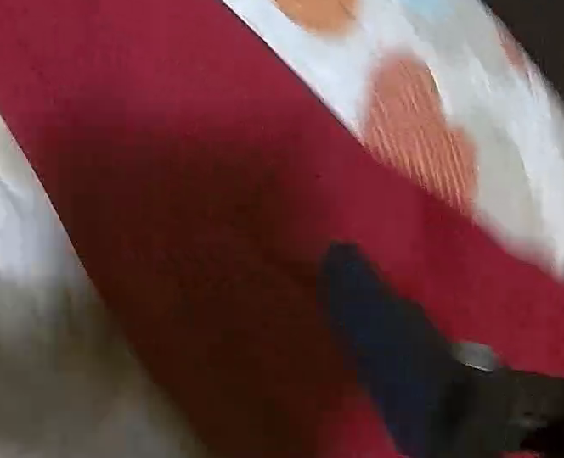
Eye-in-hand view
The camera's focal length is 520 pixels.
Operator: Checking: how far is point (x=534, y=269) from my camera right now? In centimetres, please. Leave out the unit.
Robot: 26.5
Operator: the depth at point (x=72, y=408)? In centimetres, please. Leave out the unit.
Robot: 13.6
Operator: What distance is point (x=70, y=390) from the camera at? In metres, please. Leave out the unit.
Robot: 0.136
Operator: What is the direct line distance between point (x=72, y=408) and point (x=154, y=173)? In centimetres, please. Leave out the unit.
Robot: 7.5
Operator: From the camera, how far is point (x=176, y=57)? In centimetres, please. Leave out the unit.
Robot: 16.6
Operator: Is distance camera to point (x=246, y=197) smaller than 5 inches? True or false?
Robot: False
